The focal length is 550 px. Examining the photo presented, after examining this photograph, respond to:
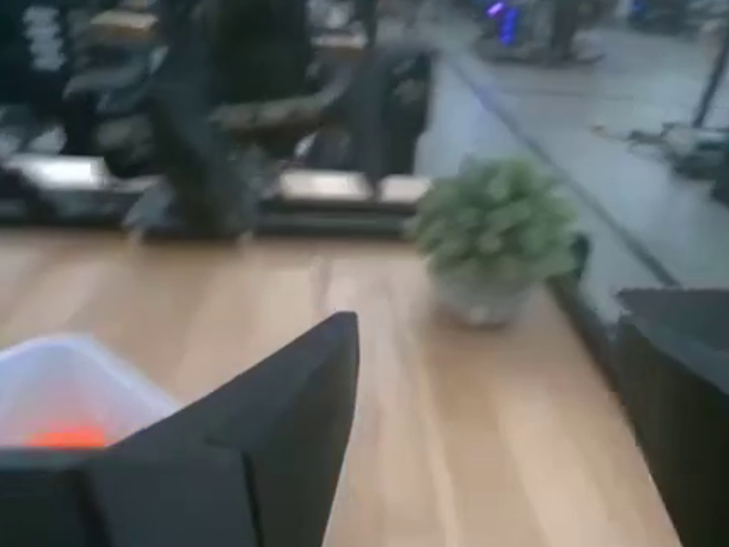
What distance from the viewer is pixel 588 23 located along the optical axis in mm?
4853

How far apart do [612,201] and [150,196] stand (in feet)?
9.796

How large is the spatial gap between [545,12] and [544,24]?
10.5cm

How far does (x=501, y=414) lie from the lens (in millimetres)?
407

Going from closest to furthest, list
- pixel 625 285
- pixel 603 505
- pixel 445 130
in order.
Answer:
pixel 603 505, pixel 625 285, pixel 445 130

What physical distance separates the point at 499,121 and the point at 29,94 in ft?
10.278

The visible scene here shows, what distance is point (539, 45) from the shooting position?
5039 millimetres

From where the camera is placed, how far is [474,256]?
44.0 cm

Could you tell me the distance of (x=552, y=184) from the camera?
0.470 metres

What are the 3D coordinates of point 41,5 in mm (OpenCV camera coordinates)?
(-967, -808, 1749)

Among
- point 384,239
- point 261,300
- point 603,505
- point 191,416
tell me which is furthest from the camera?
point 384,239

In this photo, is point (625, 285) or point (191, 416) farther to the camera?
point (625, 285)

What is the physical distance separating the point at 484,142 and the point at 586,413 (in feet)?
11.400

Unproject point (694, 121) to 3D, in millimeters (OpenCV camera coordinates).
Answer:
(2551, -1175, 3948)

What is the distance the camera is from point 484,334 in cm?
49.0

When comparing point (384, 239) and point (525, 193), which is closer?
point (525, 193)

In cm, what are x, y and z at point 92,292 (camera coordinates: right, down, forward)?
(-23.7, 1.6, 51.4)

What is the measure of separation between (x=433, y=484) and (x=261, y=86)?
0.261 meters

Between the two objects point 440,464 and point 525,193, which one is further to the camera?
point 525,193

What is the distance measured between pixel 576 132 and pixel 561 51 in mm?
1244

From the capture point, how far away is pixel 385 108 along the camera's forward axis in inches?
11.79

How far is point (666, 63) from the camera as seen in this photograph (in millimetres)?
4554

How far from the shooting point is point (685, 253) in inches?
100.92
